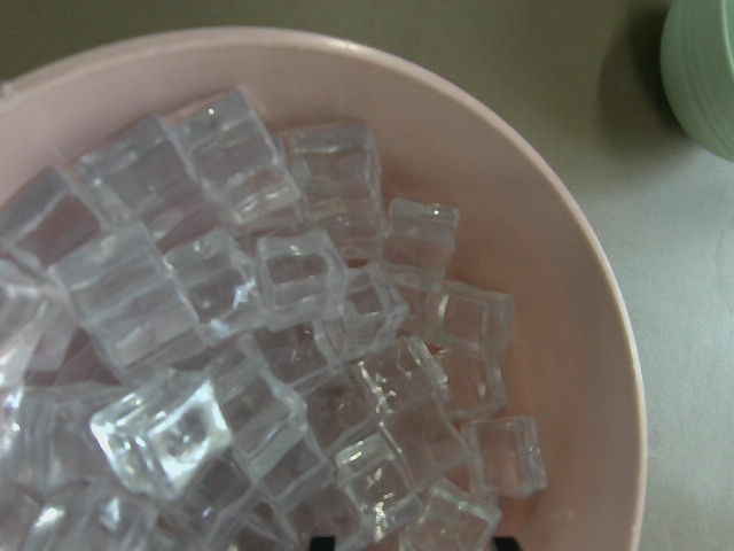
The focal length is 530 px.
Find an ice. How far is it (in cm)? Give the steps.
Position in the image: (156, 435)
Edge pixels: (137, 388), (195, 476)
Span in pixels = sqrt((195 - 137)^2 + (476 - 388)^2) = 105 px
Physical span: about 2.8 cm
Distance = focal length * physical span / span in pixels = 530 * 2.8 / 105 = 14.1 cm
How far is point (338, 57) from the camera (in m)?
0.142
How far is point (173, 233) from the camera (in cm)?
14.6
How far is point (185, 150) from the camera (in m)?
0.140
